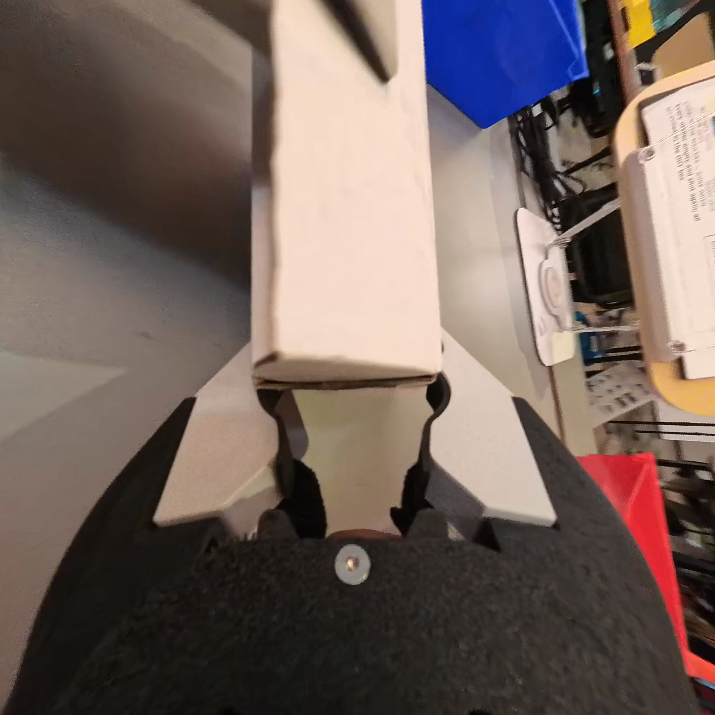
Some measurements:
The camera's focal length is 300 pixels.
If I'm looking through this camera, how far away is pixel 576,489, in centimetres? Format: JSON
Answer:
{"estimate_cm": 6.5}
Give me the range from the camera to pixel 346,263. Give it in centimetres. Format: JSON
Answer:
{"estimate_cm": 6.5}
Give the range difference of pixel 691,207 relative to pixel 13,259. Give it in centimetres. Format: JSON
Answer:
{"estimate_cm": 19.0}
Give me the direct distance from pixel 576,489 to pixel 691,207. Give it in centimetres. Format: JSON
Answer:
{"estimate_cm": 40.2}
What distance is pixel 526,219 from the camera at, in centimetres? Format: JSON
Answer:
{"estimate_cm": 42.7}
what depth is pixel 383,396 at
Give it in centimetres. Format: JSON
Answer:
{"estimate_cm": 21.2}
Camera-to-pixel 34,529 range, in centimetres? Format: JSON
Answer:
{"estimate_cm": 9.9}
Estimate the real-world distance between pixel 34,529 and pixel 346,263. Give it in centimetres. Format: JSON
Answer:
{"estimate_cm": 13.4}
